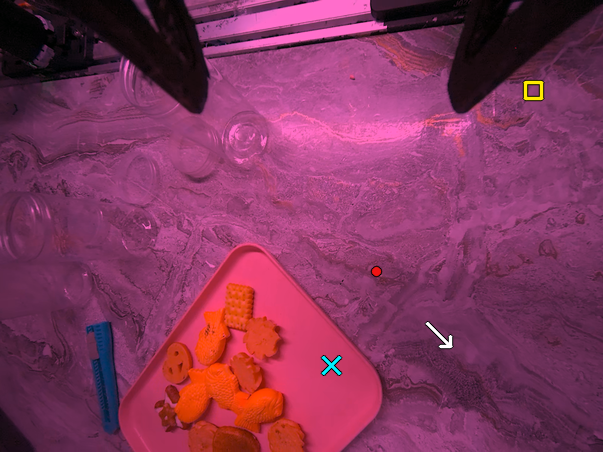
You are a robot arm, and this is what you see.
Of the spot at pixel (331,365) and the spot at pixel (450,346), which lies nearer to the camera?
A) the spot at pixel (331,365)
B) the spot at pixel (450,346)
B) the spot at pixel (450,346)

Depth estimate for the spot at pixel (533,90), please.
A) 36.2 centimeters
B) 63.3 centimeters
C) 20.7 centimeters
C) 20.7 centimeters

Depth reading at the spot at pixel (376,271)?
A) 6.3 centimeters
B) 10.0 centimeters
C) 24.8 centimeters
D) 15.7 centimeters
C) 24.8 centimeters

